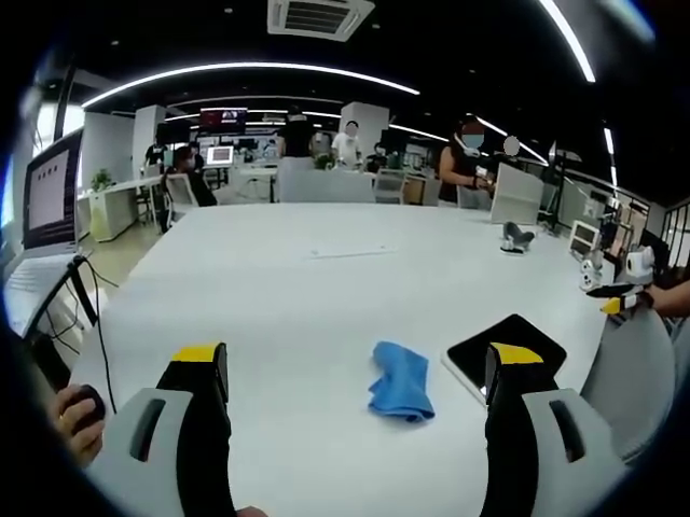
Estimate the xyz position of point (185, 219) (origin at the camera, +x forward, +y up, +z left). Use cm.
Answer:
(81.8, 15.8, 76.2)

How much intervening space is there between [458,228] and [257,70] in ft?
16.077

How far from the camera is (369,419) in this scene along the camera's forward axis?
0.205 meters

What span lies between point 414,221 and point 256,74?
4.907m

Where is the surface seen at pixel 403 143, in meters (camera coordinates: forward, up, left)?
(4.345, 2.323, -1.031)

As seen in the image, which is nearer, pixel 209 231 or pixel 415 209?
pixel 209 231

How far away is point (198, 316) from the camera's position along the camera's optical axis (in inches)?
12.46

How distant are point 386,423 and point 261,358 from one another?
18.2 centimetres

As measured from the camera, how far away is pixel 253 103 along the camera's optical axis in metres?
3.961

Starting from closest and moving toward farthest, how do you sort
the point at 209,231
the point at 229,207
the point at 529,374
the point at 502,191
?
the point at 529,374
the point at 209,231
the point at 229,207
the point at 502,191

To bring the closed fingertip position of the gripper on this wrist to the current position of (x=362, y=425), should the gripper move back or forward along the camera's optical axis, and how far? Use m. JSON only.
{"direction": "forward", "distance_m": 0.073}

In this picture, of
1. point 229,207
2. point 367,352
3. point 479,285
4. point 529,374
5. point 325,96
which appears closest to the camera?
point 529,374

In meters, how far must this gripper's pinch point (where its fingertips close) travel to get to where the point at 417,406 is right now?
0.149

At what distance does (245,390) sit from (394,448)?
0.602 feet

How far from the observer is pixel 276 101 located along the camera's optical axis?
4.181 metres

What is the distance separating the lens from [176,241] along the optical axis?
1.929 feet

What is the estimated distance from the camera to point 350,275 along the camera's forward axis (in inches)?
19.87

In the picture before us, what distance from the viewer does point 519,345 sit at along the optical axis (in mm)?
302

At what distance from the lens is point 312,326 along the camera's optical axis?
0.342 meters

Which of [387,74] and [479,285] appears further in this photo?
[387,74]

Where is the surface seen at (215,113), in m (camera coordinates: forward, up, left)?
(2.287, 1.955, 1.943)

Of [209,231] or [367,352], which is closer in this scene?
[367,352]

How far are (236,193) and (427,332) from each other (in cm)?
340.7

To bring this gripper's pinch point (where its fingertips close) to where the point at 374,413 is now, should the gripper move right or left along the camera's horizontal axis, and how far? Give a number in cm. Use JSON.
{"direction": "right", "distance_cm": 2.5}

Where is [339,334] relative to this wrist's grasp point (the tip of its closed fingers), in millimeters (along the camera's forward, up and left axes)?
(207, -71, 21)

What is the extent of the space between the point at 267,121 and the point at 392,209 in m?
4.832

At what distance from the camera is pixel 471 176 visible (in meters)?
1.527
